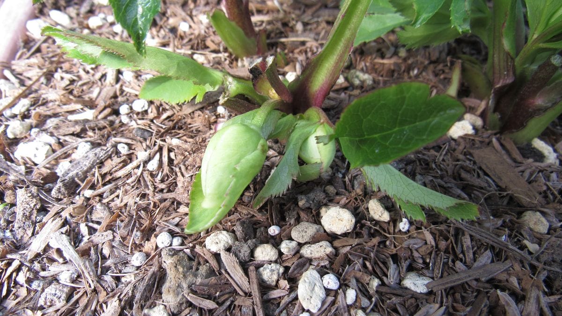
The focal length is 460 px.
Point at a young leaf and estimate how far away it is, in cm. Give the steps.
Position in the image: (394, 122)
Endpoints: (340, 140), (459, 102)
Size in the image = sqrt((459 - 340)^2 + (140 - 102)^2) = 125 px
True size ≈ 3.5 cm
Depth = focal length * true size / size in the image = 460 * 3.5 / 125 = 12.9 cm
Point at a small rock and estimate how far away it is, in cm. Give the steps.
Position in the image: (311, 290)
Endpoints: (309, 270), (312, 312)
Size in the image = sqrt((312 - 309)^2 + (312 - 270)^2) = 42 px
True size ≈ 1.3 cm
Depth = focal length * true size / size in the image = 460 * 1.3 / 42 = 14.2 cm
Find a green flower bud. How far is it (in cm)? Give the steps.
Position in the image: (231, 164)
Endpoints: (208, 208), (250, 127)
Size in the image = sqrt((250 - 208)^2 + (208 - 127)^2) = 91 px
True size ≈ 2.7 cm
Depth = focal length * true size / size in the image = 460 * 2.7 / 91 = 13.6 cm
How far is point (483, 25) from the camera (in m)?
0.186
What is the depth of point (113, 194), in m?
0.174
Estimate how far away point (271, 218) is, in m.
0.164
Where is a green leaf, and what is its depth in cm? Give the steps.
Position in the image: (134, 58)
Endpoints: (42, 33), (221, 78)
Size in the image = sqrt((221 - 42)^2 + (78 - 33)^2) = 185 px
True size ≈ 6.5 cm
Depth = focal length * true size / size in the image = 460 * 6.5 / 185 = 16.2 cm
